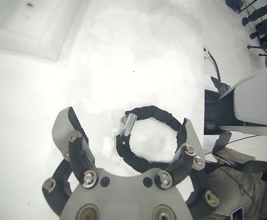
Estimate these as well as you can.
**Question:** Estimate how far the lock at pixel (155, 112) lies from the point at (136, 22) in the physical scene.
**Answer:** 26.8 cm

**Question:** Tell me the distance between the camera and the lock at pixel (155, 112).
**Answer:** 25.3 cm

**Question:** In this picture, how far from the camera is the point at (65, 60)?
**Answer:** 22.7 cm

